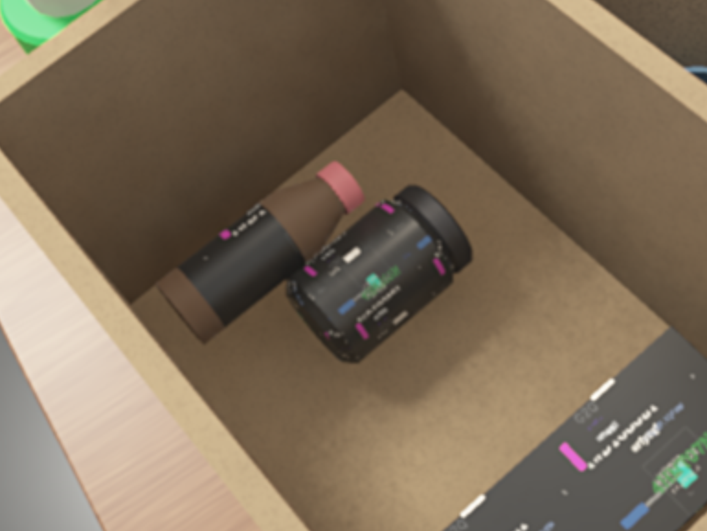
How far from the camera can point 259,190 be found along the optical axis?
73.6 centimetres

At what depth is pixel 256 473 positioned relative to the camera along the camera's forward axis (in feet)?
1.42

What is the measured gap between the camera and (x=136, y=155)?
2.071ft

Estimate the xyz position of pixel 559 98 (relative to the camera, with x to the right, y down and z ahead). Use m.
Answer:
(0.105, -0.085, 0.571)

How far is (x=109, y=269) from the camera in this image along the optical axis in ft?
2.25

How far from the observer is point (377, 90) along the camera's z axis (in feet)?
2.45

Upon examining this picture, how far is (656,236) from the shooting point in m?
0.59

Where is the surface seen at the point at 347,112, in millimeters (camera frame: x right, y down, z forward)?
(-4, -101, 742)

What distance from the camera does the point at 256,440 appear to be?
0.67 metres

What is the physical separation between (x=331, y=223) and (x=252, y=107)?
8.8 centimetres

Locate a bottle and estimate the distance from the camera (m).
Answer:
(259, 252), 0.628 m

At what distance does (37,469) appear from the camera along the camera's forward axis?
1516mm

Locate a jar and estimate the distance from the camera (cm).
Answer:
[379,272], 63.7 cm
